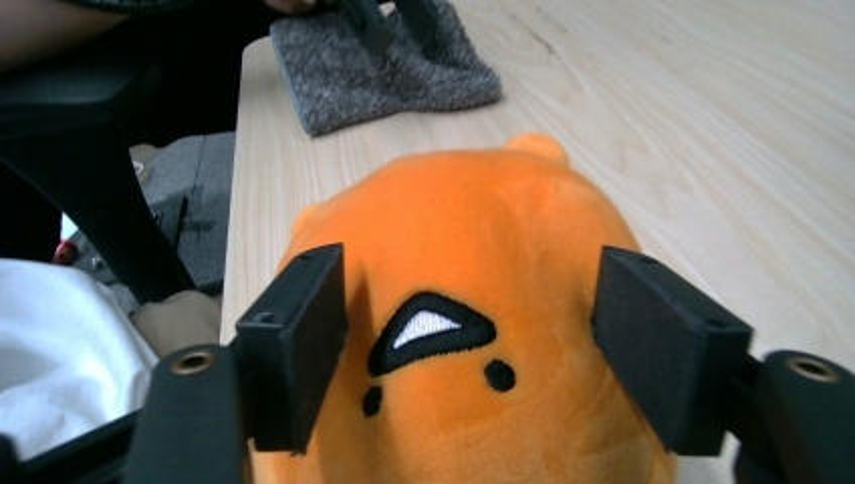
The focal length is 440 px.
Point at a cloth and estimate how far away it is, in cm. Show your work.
Pixel: (353, 85)
Endpoints: (289, 78), (471, 46)
Size in pixels = √((471 - 289)² + (78 - 46)²) = 185 px
Physical size ≈ 13.7 cm
Depth = focal length · physical size / size in pixels = 440 · 13.7 / 185 = 32.6 cm
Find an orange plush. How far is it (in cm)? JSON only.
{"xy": [476, 398], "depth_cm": 8.5}
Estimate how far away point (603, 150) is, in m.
0.266
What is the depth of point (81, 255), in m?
1.286
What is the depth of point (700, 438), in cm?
7.0
